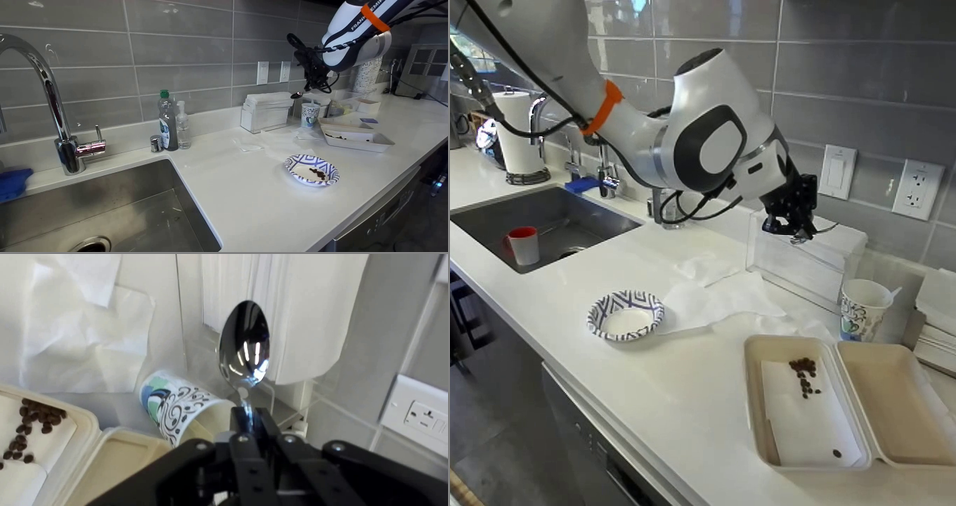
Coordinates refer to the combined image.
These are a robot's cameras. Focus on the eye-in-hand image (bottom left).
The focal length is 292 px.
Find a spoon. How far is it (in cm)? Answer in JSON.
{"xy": [244, 342], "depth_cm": 18.2}
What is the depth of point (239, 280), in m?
0.29
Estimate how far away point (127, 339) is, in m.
0.33
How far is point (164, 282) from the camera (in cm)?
32.4
